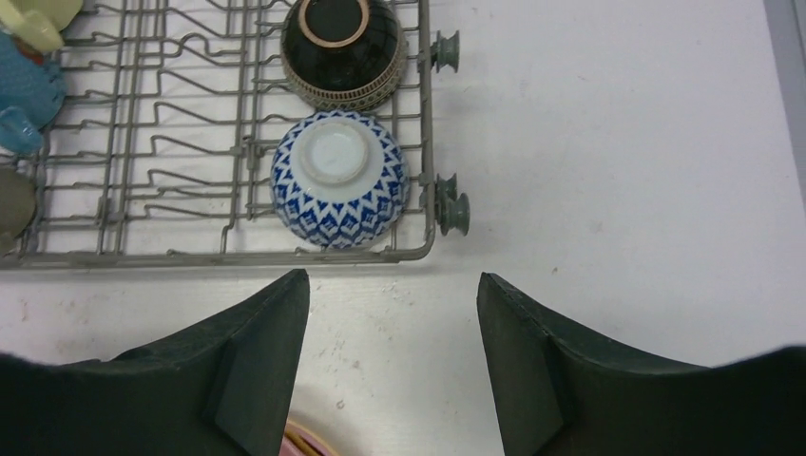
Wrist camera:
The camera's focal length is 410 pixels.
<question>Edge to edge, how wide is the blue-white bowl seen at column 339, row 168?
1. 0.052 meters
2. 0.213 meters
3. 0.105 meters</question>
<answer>3</answer>
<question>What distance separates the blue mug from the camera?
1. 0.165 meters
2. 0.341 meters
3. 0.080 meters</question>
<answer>2</answer>
